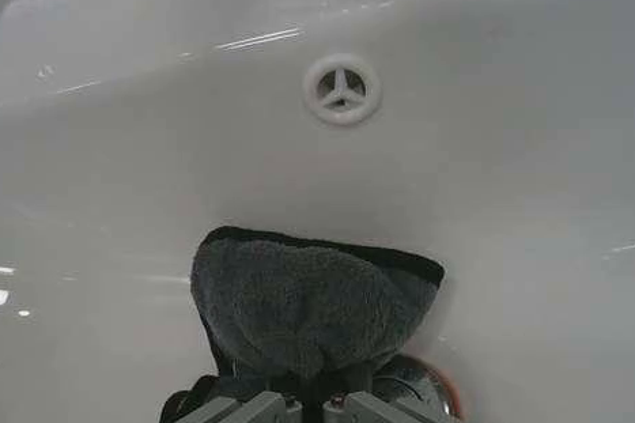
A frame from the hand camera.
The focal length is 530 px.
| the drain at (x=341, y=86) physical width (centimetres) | 2.8 |
